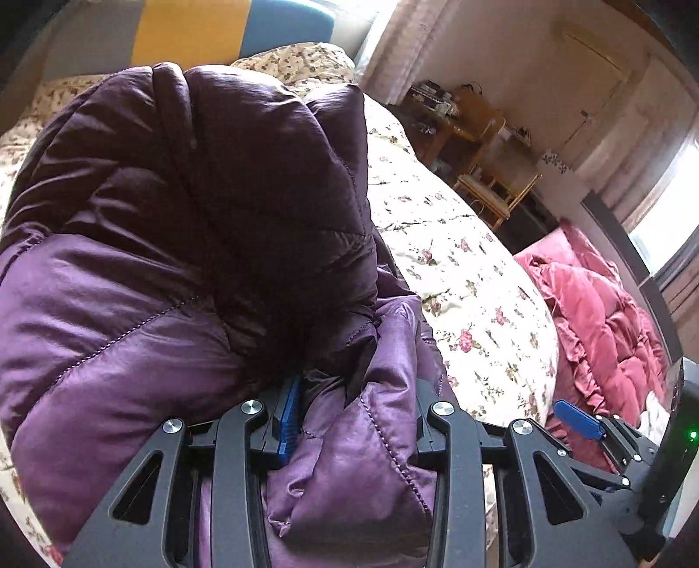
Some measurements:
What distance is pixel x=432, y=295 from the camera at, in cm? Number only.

27.2

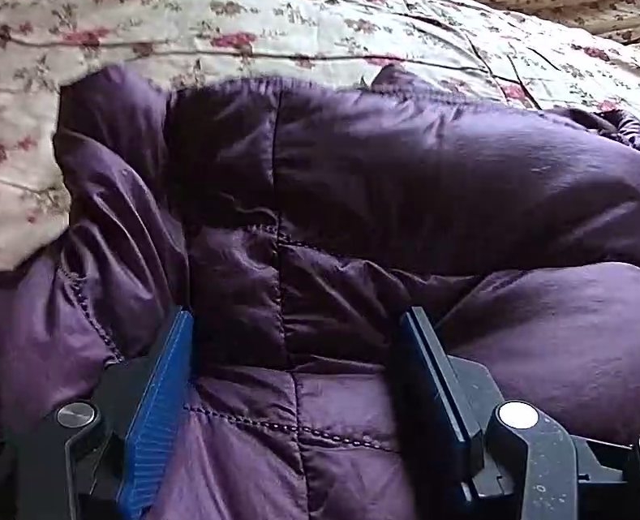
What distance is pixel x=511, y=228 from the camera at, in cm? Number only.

13.3

